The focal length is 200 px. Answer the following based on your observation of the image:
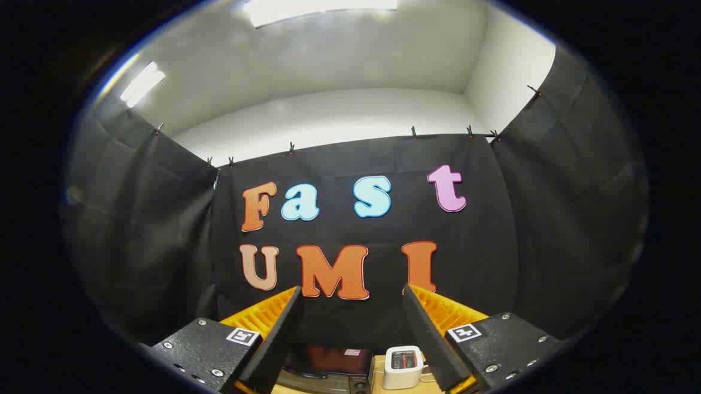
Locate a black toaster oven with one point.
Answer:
(328, 372)

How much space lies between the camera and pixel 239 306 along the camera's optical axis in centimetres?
79.2

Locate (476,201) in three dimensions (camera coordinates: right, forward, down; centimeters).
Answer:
(59.1, 78.9, 1.4)

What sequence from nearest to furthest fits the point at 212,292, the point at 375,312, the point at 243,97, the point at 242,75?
the point at 375,312, the point at 212,292, the point at 242,75, the point at 243,97

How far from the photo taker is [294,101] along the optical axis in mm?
2110

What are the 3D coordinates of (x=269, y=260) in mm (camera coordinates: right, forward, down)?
(-408, 870, 361)

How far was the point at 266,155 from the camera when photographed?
47.10 inches

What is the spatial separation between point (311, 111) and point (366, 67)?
2.867ft

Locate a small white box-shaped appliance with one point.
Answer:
(403, 366)

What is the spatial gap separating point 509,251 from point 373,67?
90.26 inches

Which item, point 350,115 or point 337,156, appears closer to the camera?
point 337,156

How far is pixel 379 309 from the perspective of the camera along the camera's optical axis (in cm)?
68.3

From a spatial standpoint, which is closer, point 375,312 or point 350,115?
point 375,312

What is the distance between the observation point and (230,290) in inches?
33.06

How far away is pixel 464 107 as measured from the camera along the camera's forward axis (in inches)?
73.23

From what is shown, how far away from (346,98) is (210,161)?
1.65 metres

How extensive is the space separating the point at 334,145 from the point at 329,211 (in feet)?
1.50

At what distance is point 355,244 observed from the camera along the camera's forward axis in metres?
0.82

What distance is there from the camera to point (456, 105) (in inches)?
73.89
